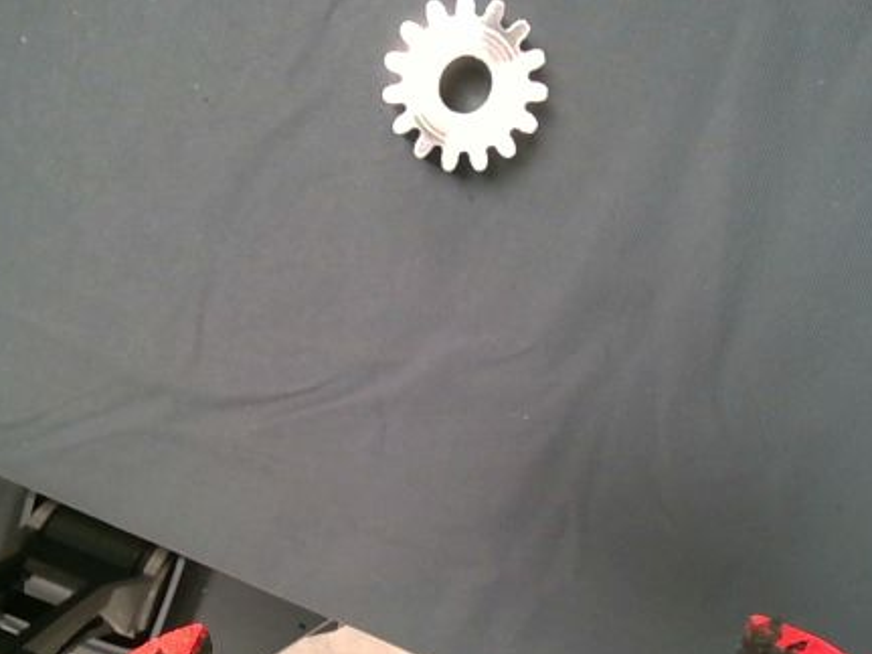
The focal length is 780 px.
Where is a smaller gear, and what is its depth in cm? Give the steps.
Position in the image: (454, 37)
Opposite edges: (395, 82), (539, 82)
Apparent span = 539 - 395 = 144 px
Actual span ≈ 4.7 cm
Distance = focal length · actual span / apparent span = 780 · 4.7 / 144 = 25.5 cm
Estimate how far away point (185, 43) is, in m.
0.27
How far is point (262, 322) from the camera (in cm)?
29.7
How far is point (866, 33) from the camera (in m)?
0.25
